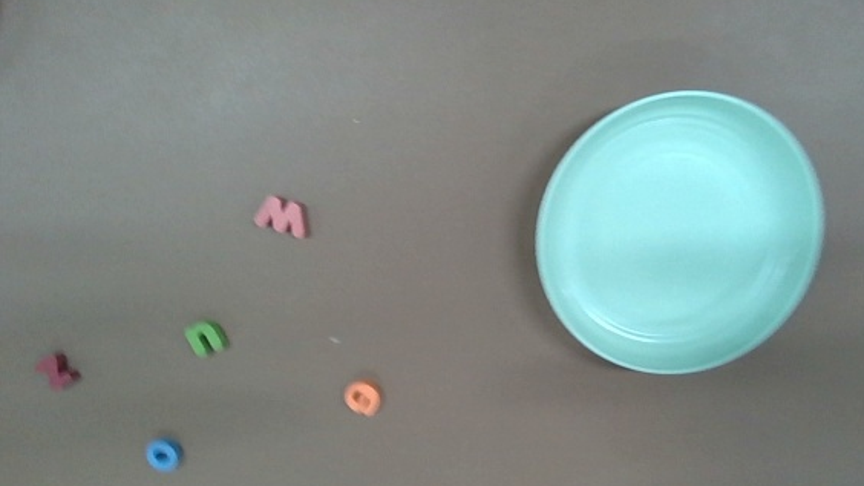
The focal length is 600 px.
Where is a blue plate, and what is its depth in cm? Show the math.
Pixel: (682, 212)
Endpoints: (536, 233), (821, 233)
Apparent size = 821 - 536 = 285 px
Actual size: about 19.9 cm
Distance = focal length * actual size / apparent size = 600 * 19.9 / 285 = 41.9 cm
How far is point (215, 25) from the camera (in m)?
0.40
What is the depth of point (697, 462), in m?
0.49
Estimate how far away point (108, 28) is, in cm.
39.9
